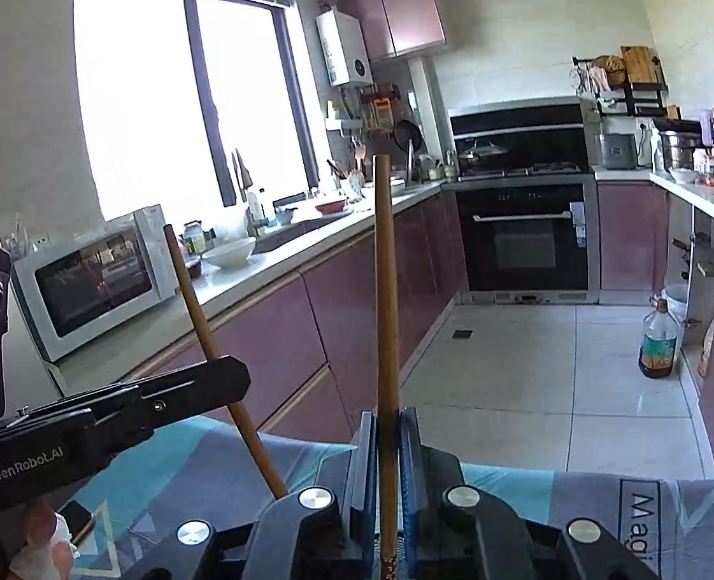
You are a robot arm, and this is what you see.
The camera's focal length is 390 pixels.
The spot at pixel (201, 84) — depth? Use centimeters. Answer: roughly 158.8 centimeters
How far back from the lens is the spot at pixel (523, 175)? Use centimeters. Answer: roughly 199.2 centimeters
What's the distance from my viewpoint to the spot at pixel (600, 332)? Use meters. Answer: roughly 1.740 meters
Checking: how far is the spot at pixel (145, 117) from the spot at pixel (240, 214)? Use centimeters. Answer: roughly 61.6 centimeters
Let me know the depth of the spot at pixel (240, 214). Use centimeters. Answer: roughly 154.8 centimeters
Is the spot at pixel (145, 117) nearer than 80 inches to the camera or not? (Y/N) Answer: Y
